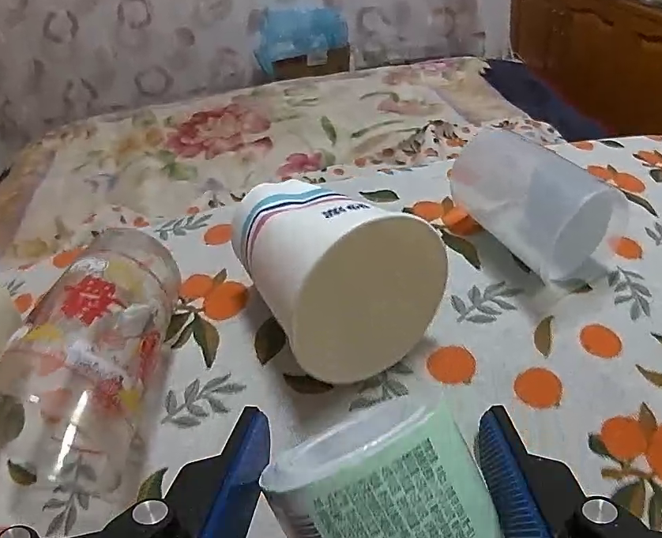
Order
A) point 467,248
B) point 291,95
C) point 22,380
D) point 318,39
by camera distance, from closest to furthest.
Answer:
point 22,380 < point 467,248 < point 291,95 < point 318,39

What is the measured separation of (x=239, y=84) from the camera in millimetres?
1973

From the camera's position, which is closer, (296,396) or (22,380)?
(22,380)

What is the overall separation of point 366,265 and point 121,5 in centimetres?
201.8

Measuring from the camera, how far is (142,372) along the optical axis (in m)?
0.18

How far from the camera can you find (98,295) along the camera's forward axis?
0.571 ft

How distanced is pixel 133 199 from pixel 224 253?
719mm

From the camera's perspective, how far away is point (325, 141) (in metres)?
0.99

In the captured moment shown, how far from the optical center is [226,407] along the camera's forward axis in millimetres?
194

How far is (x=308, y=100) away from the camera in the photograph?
119.5 cm

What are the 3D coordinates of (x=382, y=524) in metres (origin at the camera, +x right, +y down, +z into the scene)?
(0.009, 0.049, 0.083)

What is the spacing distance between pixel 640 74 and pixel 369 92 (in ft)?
3.08

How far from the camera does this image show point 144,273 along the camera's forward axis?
0.20m

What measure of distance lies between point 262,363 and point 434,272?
8.5 cm

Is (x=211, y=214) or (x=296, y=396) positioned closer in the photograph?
(x=296, y=396)

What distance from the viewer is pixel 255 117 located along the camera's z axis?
1148 mm

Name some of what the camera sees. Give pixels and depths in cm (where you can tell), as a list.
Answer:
- white paper cup [345,289]: 16.9 cm
- translucent plastic cup [535,218]: 20.9 cm
- printed glass [92,344]

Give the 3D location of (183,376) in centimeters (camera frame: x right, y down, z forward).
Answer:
(-6.7, 4.8, 21.0)
